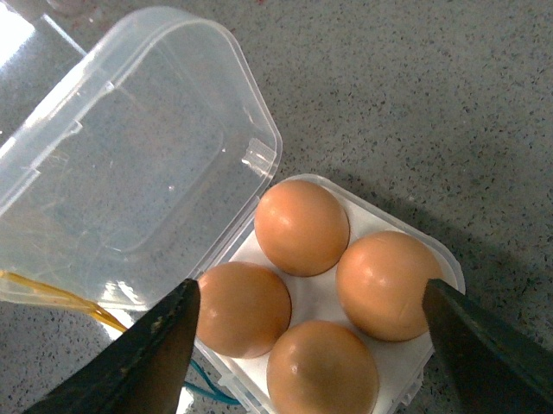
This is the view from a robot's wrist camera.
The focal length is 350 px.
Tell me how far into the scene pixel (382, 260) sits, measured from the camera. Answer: 12.1 centimetres
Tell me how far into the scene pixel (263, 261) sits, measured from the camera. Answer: 16.4 centimetres
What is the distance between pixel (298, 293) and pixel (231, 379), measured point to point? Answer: 5.1 centimetres
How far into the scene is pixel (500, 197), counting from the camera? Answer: 17.2 centimetres
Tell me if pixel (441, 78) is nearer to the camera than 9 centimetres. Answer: No
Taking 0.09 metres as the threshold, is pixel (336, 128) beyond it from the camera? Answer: Yes
